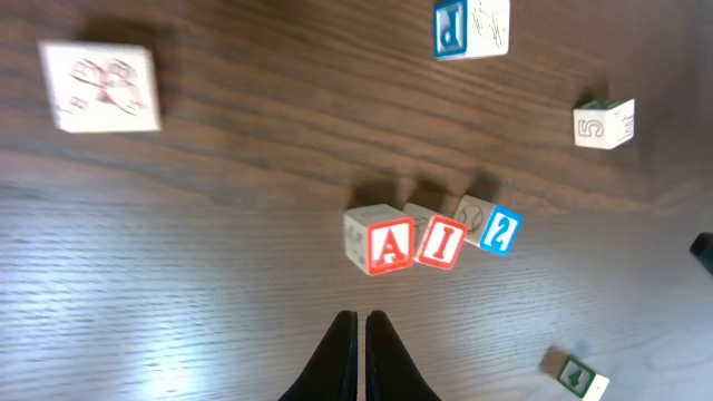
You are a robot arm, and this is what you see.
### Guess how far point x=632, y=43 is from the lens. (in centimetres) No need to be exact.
30 centimetres

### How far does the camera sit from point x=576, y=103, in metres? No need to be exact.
0.29 metres

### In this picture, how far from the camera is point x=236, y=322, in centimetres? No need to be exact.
20 centimetres

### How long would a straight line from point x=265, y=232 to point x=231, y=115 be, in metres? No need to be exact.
0.06 metres

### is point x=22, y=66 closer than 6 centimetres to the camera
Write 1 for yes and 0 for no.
0

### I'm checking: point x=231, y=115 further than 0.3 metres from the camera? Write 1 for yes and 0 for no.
0

